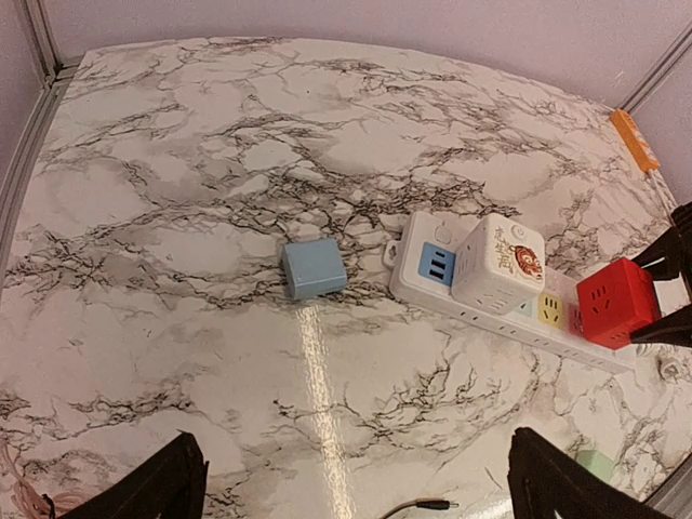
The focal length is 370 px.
**If you push the power strip toward the centre of the photo, on which side of it are you, left or right? Answer in JSON.**
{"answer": "right"}

**A crop window starts centred on the image; to move it farther from the red cube at pixel (619, 302), should it slide right or left? Answer in JSON.**
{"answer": "left"}

**The power strip would fall on which page of a book spread, left or right, if the image is printed as-is? Answer in JSON.**
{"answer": "right"}

